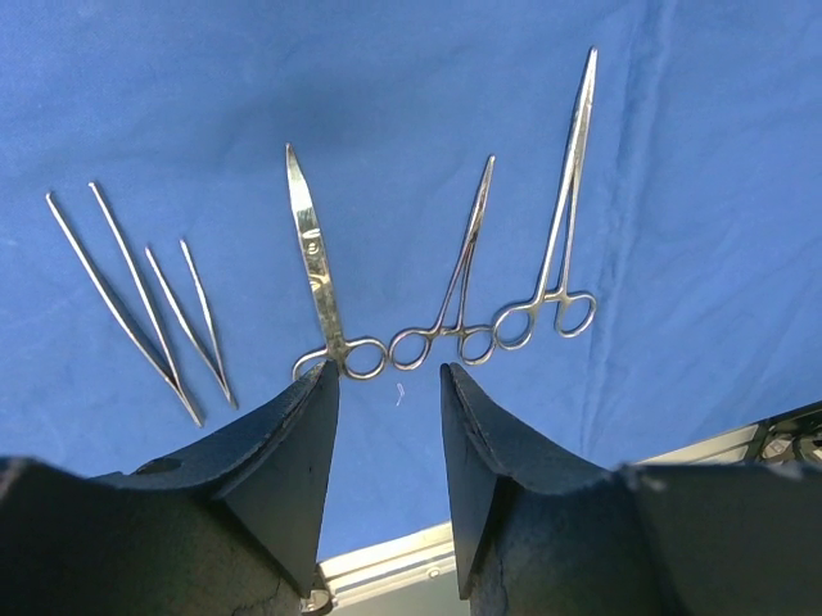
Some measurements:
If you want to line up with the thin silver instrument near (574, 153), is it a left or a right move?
right
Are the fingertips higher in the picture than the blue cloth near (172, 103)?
no
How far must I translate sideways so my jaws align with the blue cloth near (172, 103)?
left: 0.085 m
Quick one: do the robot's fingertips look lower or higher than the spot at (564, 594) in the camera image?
higher
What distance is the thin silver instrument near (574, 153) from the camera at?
around 0.244 m
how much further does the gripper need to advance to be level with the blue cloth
around 0.097 m
